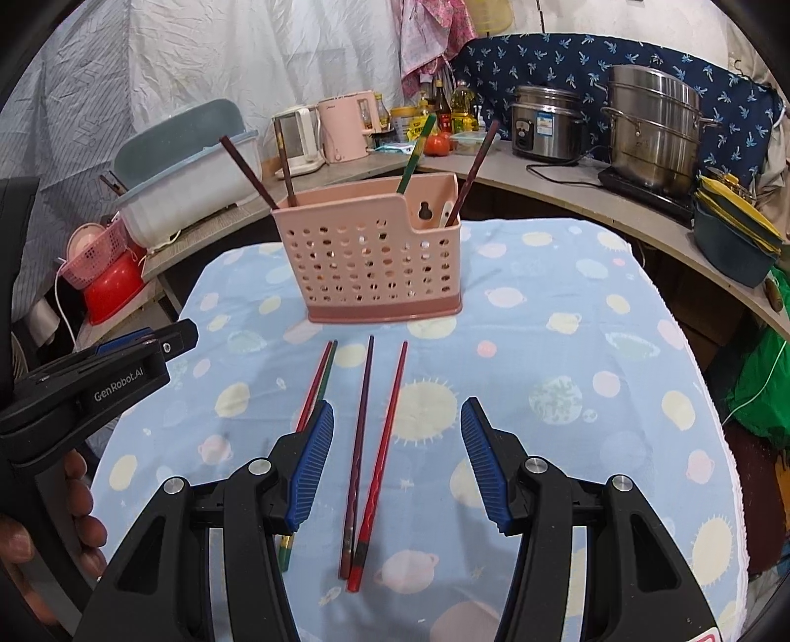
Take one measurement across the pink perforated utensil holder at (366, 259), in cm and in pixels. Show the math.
Actual size: about 16.0 cm
Edge pixels: (362, 180), (377, 322)
Apparent size = sqrt((377 - 362)^2 + (322 - 180)^2) = 143 px
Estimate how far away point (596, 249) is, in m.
0.38
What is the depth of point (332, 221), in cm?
26.9
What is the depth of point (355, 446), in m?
0.24
